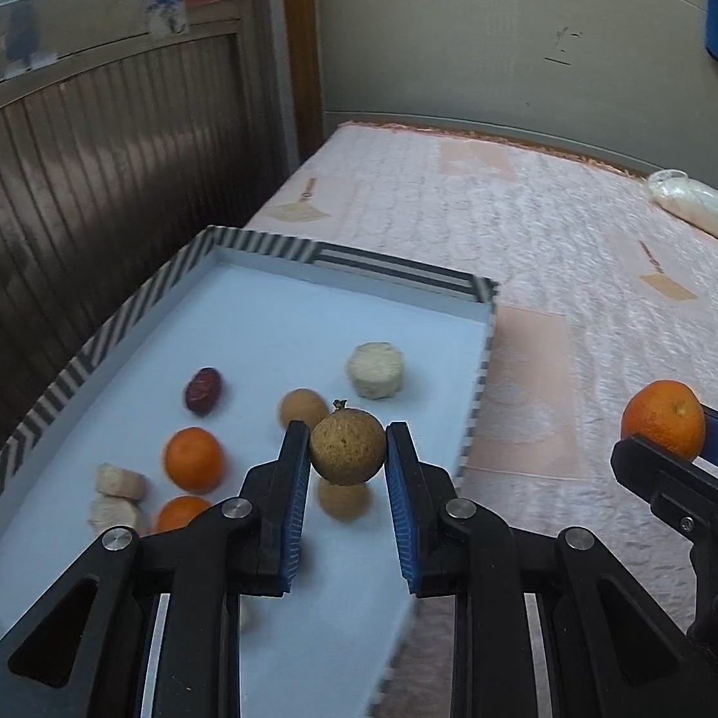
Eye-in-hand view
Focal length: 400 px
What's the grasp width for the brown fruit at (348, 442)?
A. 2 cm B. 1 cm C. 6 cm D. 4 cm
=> A.
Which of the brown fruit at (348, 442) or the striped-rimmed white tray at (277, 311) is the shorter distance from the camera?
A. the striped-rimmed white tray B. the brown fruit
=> B.
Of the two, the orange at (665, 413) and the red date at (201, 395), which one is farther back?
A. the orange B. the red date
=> B.
